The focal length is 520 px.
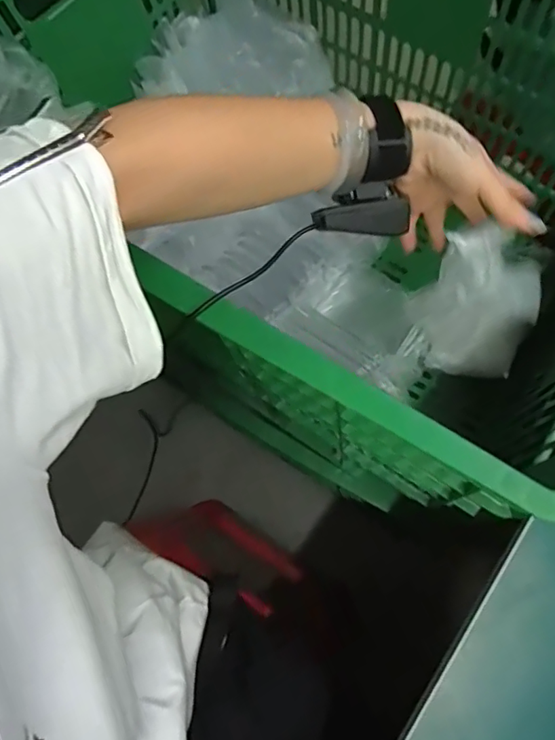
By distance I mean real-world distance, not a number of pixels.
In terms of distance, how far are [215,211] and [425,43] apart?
0.430 metres

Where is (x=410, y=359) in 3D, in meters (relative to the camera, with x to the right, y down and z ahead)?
(0.179, -0.015, 0.660)

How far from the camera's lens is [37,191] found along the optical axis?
0.238 metres

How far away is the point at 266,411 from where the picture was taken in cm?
72.5

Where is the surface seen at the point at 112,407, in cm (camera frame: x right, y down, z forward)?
(-25.4, 5.7, 88.3)

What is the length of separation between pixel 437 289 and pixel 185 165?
248 mm

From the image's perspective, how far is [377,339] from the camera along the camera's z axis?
2.600ft

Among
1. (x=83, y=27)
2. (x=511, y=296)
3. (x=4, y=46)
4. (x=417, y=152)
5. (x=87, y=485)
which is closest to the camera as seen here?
(x=417, y=152)

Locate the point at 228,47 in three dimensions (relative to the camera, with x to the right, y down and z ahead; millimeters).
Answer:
(-54, -409, 656)

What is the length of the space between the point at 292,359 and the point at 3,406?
15.9 centimetres

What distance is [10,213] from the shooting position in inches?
9.06

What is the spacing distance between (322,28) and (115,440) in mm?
697

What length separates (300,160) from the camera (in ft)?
1.051

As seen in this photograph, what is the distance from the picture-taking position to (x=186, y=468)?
98.9 centimetres

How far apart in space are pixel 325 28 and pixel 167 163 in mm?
503

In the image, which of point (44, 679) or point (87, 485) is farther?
point (87, 485)

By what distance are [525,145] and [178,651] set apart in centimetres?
65.3

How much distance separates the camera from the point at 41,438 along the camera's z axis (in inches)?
9.81

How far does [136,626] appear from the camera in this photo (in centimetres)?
42.1

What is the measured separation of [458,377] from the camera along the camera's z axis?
2.308 ft

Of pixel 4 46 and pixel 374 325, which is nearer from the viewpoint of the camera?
pixel 4 46

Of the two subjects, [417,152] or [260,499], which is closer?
[417,152]

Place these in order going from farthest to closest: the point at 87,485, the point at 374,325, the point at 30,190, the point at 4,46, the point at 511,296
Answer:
1. the point at 87,485
2. the point at 374,325
3. the point at 4,46
4. the point at 511,296
5. the point at 30,190
